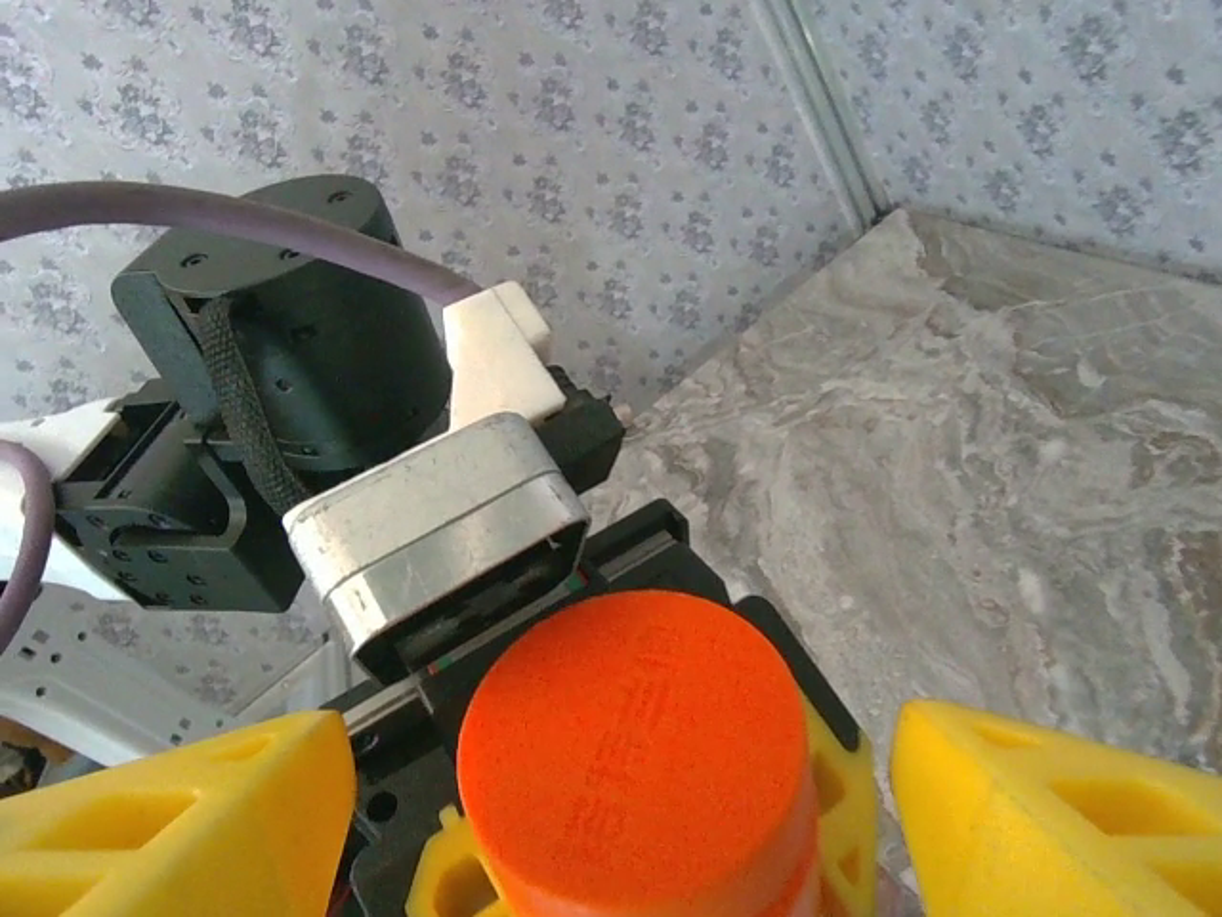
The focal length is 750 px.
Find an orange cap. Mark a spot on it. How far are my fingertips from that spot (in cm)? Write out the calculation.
Where the fingertips would meet: pixel (622, 741), depth ≈ 9.3 cm
Orange cap: pixel (634, 759), depth ≈ 9.7 cm
Ahead = object depth − fingertip depth = 9.7 − 9.3 = 0.4 cm
Right of the fingertips ≈ 0.2 cm
Down from the fingertips ≈ 0.4 cm
Distance = √(ahead² + right² + down²) = √(0.4² + 0.2² + 0.4²) = 0.6 cm
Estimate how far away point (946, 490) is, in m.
0.528
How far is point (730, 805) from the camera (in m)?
0.091
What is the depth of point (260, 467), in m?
0.172
